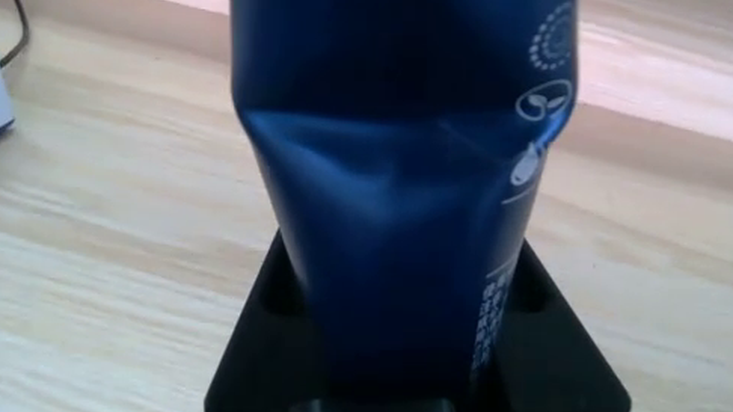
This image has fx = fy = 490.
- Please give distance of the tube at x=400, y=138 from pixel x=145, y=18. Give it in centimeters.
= 52.6
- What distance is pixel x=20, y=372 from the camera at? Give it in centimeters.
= 19.3
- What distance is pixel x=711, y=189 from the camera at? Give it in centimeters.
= 40.8
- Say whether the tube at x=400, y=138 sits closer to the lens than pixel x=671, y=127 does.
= Yes
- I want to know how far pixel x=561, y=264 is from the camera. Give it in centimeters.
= 30.4
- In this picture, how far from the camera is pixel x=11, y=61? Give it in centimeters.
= 38.1
